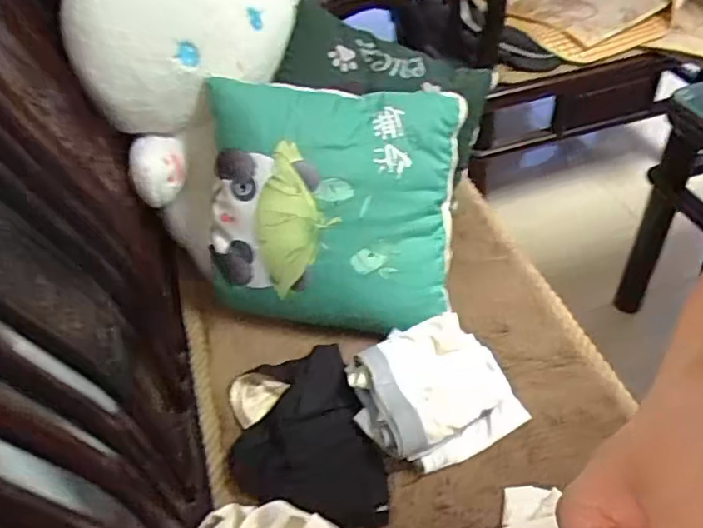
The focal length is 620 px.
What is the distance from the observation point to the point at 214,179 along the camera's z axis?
34.38 inches

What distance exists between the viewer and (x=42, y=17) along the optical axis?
0.815m

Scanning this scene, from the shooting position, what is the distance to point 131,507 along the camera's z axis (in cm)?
50.3

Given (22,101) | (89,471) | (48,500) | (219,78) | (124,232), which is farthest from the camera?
(219,78)

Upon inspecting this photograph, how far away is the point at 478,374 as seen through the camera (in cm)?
73.3

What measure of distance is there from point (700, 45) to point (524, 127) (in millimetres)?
436

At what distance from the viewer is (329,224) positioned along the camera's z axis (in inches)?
30.99

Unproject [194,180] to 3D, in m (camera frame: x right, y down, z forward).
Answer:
(-0.221, -0.117, 0.875)

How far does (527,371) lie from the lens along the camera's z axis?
30.46 inches

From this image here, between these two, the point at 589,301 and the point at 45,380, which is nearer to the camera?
the point at 45,380

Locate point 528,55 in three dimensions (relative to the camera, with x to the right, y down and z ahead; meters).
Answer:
(0.390, -0.459, 1.351)

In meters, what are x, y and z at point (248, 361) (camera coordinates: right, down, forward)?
(-0.140, 0.132, 0.844)

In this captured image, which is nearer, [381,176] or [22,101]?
[22,101]

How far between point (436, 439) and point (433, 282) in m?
0.215

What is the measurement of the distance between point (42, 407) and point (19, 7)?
1.748ft

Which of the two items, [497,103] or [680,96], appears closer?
[680,96]

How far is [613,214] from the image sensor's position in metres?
1.518

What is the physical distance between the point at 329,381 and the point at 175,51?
47.2 cm

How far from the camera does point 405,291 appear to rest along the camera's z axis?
80.2 cm

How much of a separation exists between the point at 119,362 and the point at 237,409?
9.06 inches

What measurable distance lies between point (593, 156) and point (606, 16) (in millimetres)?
511

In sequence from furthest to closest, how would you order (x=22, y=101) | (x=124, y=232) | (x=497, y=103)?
(x=497, y=103)
(x=124, y=232)
(x=22, y=101)

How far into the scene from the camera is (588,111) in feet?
4.779
